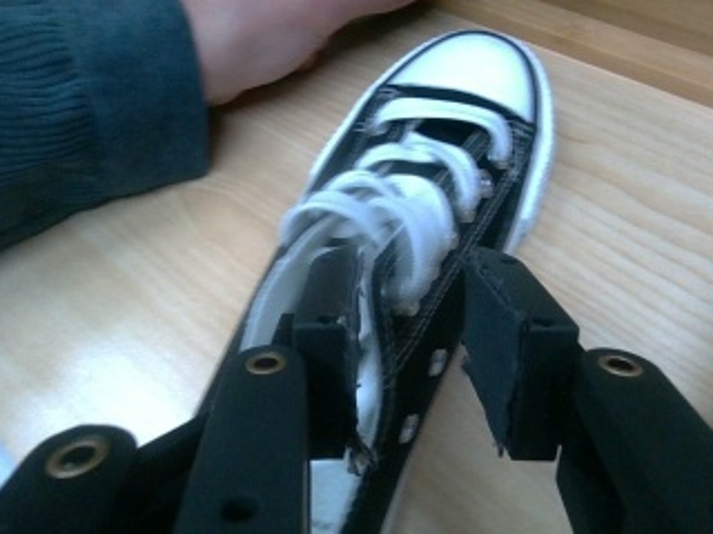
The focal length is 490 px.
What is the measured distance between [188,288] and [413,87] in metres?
0.127

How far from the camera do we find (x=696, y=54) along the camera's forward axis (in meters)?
0.231

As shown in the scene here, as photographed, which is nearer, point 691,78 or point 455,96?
point 455,96

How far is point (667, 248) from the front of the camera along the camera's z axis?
7.76 inches

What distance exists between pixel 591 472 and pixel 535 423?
0.044ft

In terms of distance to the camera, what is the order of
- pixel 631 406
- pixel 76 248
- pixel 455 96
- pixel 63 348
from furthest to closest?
pixel 76 248
pixel 63 348
pixel 455 96
pixel 631 406

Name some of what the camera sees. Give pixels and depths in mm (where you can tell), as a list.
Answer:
- black sneaker (428, 210): 142 mm
- white laces (384, 210)

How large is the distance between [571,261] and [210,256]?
155mm

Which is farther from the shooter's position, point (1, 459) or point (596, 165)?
point (596, 165)

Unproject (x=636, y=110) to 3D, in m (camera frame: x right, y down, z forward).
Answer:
(0.136, -0.076, 0.231)

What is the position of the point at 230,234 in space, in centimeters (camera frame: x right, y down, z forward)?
(-5.7, -1.5, 22.2)

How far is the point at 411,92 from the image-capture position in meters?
0.190

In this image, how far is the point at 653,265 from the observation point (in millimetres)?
194

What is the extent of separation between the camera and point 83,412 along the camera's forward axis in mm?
191

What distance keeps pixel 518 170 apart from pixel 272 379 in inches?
5.50

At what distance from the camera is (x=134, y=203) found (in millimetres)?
236

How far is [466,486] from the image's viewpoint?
16.5 cm

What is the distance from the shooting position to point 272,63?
0.215 m
